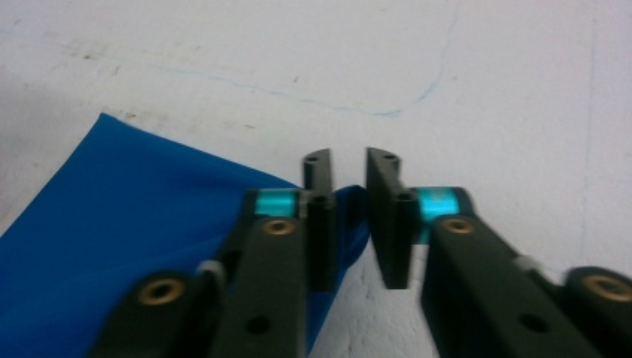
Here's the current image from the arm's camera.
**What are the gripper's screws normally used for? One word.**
Fastening

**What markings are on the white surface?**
Faint blue lines and small scuffs

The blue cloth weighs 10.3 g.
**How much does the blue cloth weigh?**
The blue cloth weighs 10.3 g.

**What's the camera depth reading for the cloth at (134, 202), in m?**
around 0.161 metres

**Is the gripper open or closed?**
Slightly open

